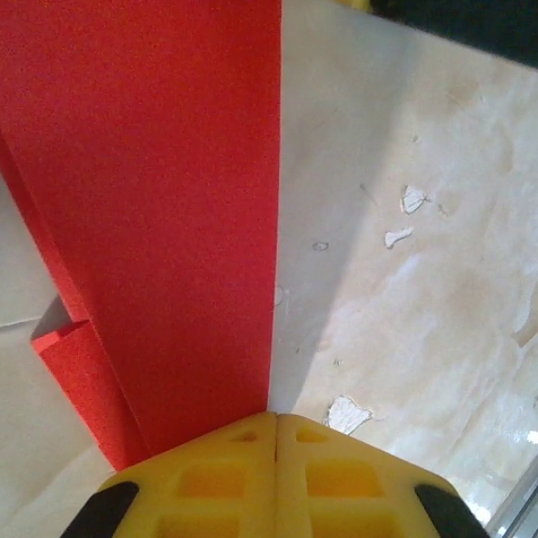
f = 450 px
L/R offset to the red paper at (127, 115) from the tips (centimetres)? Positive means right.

-2.1

